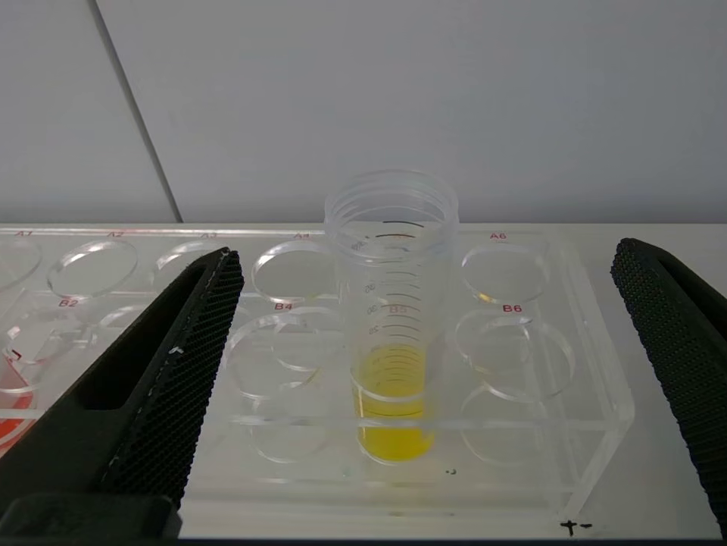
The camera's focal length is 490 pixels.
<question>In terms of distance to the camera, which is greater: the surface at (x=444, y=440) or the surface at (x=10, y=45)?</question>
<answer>The surface at (x=10, y=45)</answer>
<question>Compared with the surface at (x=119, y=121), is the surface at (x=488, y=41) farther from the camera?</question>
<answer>No</answer>
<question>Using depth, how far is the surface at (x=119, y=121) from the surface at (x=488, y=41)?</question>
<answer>Approximately 206 mm</answer>
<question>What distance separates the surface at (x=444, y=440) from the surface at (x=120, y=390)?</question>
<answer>Approximately 131 mm</answer>
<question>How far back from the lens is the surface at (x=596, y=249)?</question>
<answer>Approximately 276 mm</answer>
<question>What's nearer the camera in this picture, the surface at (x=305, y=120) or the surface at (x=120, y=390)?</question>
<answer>The surface at (x=120, y=390)</answer>
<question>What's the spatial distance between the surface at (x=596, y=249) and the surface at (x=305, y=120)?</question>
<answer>Approximately 180 mm</answer>
